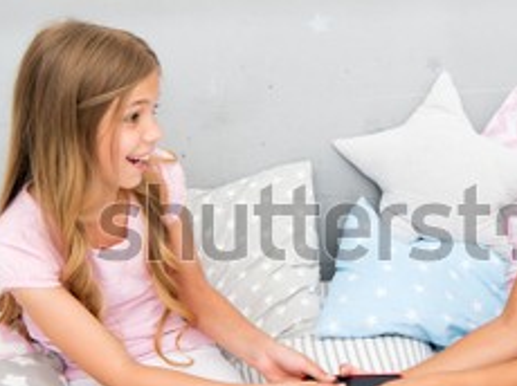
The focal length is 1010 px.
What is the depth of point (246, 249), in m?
1.781
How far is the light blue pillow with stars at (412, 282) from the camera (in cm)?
167.9
